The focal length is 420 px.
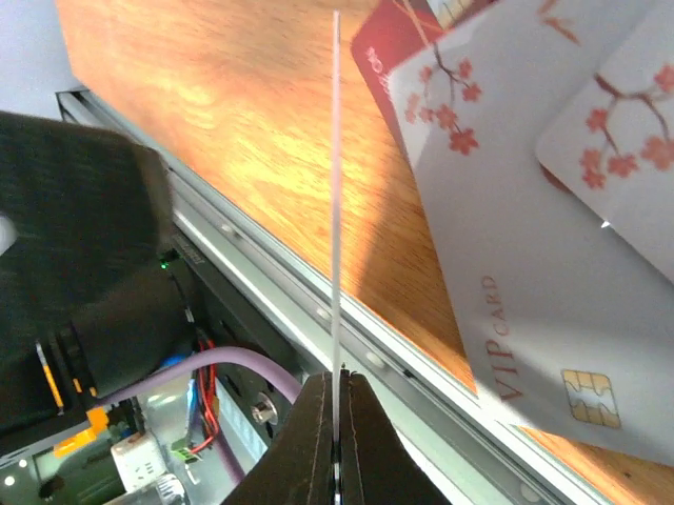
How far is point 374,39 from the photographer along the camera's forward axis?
3.69 inches

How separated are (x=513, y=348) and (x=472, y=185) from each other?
0.036 metres

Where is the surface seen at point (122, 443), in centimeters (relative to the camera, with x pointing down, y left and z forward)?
(29.3, 31.9, 61.9)

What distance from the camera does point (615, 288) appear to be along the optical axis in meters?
0.069

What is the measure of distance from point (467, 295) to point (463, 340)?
0.041ft

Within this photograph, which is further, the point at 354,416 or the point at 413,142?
the point at 413,142

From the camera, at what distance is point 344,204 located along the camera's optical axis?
0.121m

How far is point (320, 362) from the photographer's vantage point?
15.8 cm

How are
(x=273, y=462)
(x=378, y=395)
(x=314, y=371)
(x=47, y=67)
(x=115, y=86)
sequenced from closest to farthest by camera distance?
(x=273, y=462)
(x=378, y=395)
(x=314, y=371)
(x=115, y=86)
(x=47, y=67)

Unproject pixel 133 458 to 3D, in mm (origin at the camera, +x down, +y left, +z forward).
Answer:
(303, 291, 594)

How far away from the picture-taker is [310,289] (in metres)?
0.182

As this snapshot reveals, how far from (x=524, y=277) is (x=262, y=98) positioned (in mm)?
101

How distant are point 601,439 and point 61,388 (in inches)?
7.95

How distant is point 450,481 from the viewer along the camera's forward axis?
0.393 feet

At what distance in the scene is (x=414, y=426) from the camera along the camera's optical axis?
130mm

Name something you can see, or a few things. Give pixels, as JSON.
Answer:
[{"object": "white card", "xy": [335, 210]}]

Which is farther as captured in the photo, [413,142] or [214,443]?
[214,443]

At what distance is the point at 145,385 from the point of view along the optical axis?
212mm
